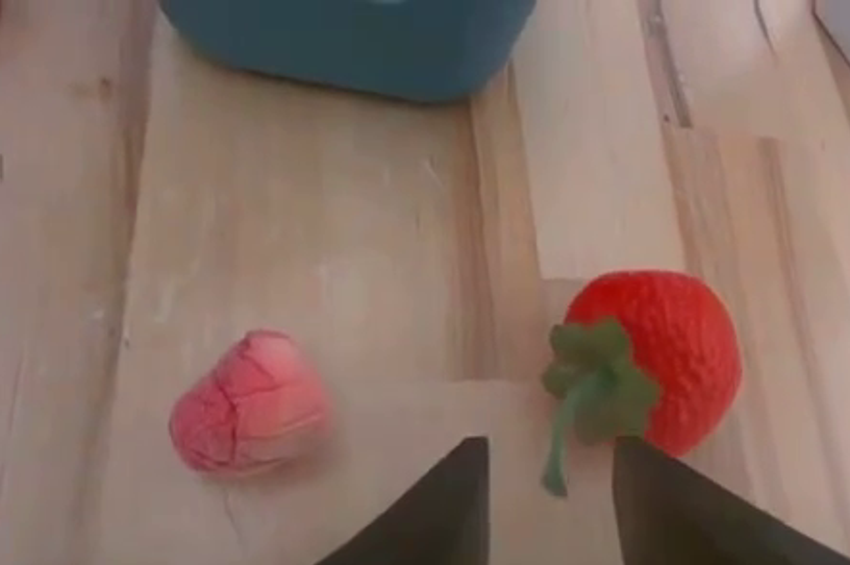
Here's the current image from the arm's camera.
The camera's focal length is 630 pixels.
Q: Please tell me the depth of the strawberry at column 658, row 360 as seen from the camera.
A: approximately 12 cm
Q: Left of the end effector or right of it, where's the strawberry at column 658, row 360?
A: right
